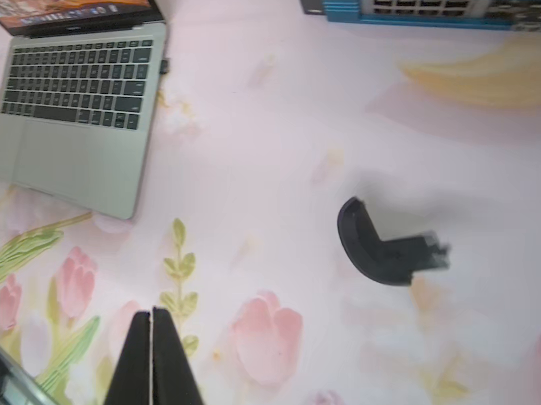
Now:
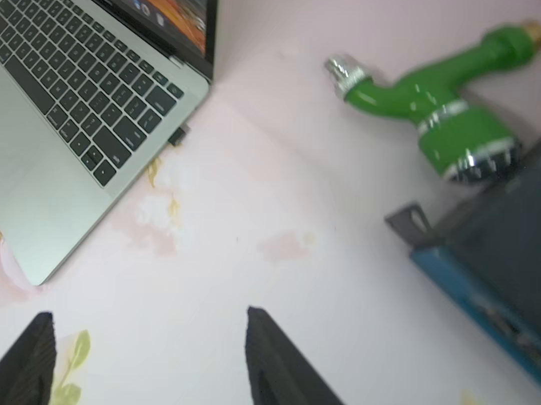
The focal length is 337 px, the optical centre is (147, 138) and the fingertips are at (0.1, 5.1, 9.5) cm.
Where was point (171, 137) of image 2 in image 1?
[160, 70]
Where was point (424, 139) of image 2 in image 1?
out of view
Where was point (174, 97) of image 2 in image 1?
[148, 47]
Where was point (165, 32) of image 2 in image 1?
[120, 14]
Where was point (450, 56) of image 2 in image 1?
out of view
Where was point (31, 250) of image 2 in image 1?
[114, 200]
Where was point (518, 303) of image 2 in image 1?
out of view
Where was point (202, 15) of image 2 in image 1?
out of view
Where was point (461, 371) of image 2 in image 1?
[389, 54]
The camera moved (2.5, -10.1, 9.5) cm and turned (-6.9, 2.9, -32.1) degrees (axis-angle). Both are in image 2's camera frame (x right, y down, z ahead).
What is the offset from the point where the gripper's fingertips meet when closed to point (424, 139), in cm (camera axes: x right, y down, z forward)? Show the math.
Match in image 1: out of view, so can't triangulate
Estimated depth ~ 20.0 cm
Right of the camera = (x - centre x) * depth / focal length = (424 - 147) * 20.0 / 337 = 16.4 cm
Down from the camera = (y - centre y) * depth / focal length = (139 - 138) * 20.0 / 337 = 0.1 cm
From the fingertips = (right, down, depth) - fingertips = (16.4, 0.1, 20.0) - (0.1, 5.1, 9.5) = (16.3, -5.0, 10.5) cm
Between the fingers? no
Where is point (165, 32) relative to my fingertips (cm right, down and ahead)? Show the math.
Match in image 1: (120, 14)
Lens distortion: small
Without the rotation = (120, 14) rotated by (6.9, -2.9, 32.1) degrees = (187, -32)
Parallax in y = -32 - 32 = -64 px
Pixels from centre = -32 - 138 = -170 px
Depth = (focal length * move down - pixels from centre * move ahead) / parallax = (337 * (-10.1) - (-170) * 9.5) / (-64) = (-3403.7 - (-1615)) / (-64) = -1788.7 / (-64) = 27.9 cm
Right of the camera ~ 1.5 cm
Down from the camera ~ -8.1 cm
From the fingertips = (right, down, depth) - fingertips = (1.5, -8.1, 27.9) - (0.1, 5.1, 9.5) = (1.4, -13.2, 18.4) cm
Between the fingers? no
